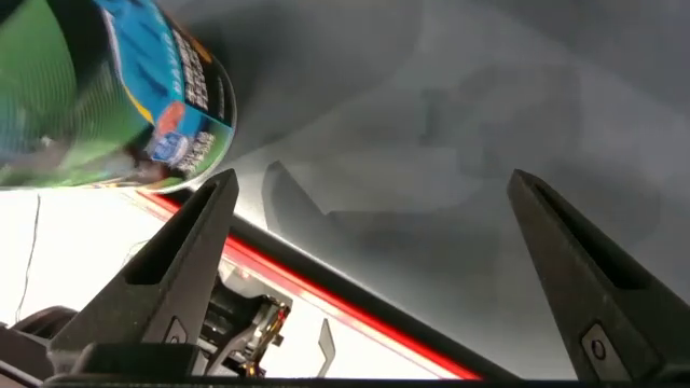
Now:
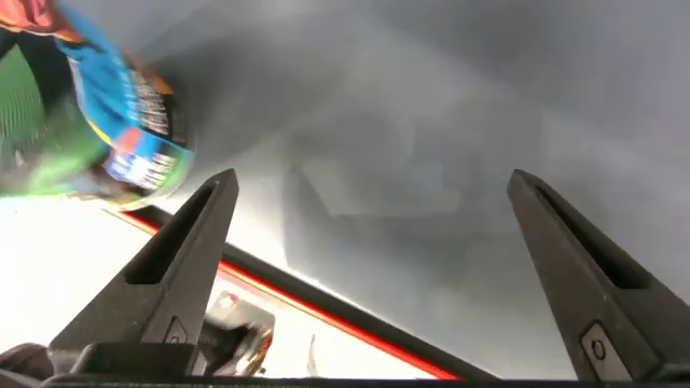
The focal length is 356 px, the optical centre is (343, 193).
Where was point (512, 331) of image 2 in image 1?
hidden
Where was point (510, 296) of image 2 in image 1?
hidden
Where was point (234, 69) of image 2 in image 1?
[282, 42]
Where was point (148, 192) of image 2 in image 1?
[185, 173]
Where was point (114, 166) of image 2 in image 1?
[153, 146]
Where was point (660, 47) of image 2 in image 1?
out of view
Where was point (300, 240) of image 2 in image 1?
[343, 239]
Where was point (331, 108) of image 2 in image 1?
[387, 93]
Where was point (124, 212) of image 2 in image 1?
[157, 195]
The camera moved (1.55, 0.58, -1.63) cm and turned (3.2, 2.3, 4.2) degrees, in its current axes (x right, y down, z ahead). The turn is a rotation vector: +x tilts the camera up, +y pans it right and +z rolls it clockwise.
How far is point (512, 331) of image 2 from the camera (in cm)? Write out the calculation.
Match in image 1: hidden, so can't triangulate
Depth by eye ~ 16.2 cm
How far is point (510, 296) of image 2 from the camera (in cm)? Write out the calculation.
Match in image 1: hidden, so can't triangulate
Depth by eye ~ 16.4 cm
